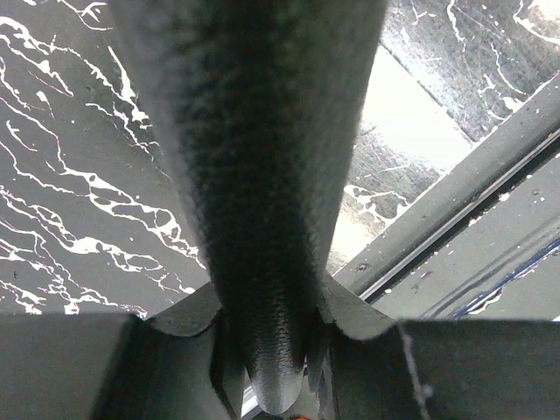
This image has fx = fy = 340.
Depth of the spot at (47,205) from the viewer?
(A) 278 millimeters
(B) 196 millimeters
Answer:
A
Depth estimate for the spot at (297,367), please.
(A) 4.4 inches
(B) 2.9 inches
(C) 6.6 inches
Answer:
A
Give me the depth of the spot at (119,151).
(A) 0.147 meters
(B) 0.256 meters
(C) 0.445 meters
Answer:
B
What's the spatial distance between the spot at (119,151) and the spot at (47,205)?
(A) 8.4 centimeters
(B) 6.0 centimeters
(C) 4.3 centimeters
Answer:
A
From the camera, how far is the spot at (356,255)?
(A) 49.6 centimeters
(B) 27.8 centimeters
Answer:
B
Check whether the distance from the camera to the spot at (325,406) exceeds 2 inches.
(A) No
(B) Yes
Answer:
B
